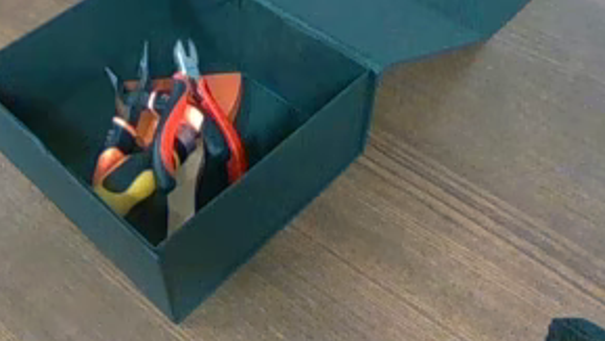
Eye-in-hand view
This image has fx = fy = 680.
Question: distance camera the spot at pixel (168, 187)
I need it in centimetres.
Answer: 42.6

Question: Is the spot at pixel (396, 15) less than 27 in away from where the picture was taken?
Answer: Yes.

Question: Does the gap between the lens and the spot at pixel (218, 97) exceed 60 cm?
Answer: No.

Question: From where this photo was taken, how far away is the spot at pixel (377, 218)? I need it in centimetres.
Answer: 46.1

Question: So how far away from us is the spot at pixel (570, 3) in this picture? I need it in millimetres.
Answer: 604

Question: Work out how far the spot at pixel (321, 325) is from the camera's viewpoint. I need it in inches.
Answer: 16.3

